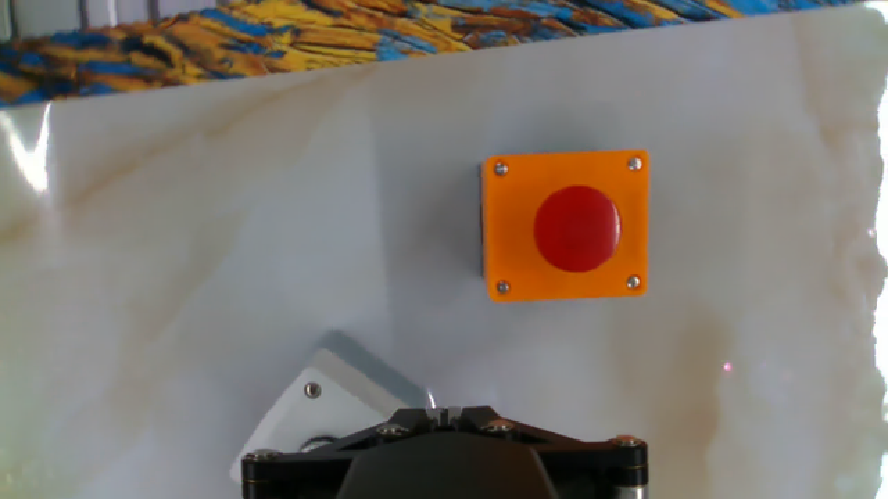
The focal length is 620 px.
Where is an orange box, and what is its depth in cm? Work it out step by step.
Position in the image: (565, 226)
Endpoints: (483, 229), (647, 223)
Size in the image = √((647 − 483)² + (229 − 223)²) = 164 px
Physical size ≈ 7.9 cm
Depth = focal length × physical size ÷ size in the image = 620 × 7.9 ÷ 164 = 29.9 cm
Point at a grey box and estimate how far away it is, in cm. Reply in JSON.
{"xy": [326, 402], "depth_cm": 30.5}
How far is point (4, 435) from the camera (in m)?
0.380
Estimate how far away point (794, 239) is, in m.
0.374
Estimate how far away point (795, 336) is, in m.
0.382
